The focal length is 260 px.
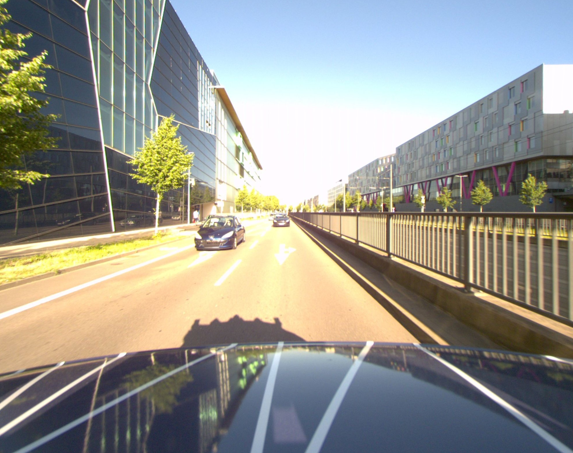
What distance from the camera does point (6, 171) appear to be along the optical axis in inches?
288

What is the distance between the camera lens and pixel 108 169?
17.0 m

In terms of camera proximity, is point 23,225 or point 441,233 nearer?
point 441,233

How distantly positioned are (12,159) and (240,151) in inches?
2543

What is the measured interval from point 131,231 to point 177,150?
894cm

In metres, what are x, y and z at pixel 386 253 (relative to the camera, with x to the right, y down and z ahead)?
(2.21, 0.60, 5.96)

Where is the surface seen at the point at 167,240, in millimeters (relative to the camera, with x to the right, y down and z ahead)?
(-7084, 800, 15578)

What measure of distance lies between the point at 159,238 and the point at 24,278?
8.73 m

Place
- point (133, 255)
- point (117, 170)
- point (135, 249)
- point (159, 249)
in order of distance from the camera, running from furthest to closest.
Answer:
1. point (117, 170)
2. point (159, 249)
3. point (135, 249)
4. point (133, 255)

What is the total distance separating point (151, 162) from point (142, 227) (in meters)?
9.22

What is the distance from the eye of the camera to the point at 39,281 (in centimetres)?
680

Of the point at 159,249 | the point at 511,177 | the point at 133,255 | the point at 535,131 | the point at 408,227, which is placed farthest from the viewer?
the point at 511,177

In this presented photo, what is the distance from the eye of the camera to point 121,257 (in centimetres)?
1024

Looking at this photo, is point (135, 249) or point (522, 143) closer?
point (135, 249)

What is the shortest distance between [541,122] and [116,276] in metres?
67.0

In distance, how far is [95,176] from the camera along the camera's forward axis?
16.1 meters

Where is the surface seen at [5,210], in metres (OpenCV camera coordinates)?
(-11.84, -0.68, 10.80)

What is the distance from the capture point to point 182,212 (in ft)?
98.2

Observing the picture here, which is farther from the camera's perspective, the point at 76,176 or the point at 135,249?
the point at 76,176

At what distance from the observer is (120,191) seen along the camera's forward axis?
18570mm

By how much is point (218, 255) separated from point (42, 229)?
368 inches

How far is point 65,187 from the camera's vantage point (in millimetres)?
13804

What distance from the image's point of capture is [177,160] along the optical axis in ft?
49.6
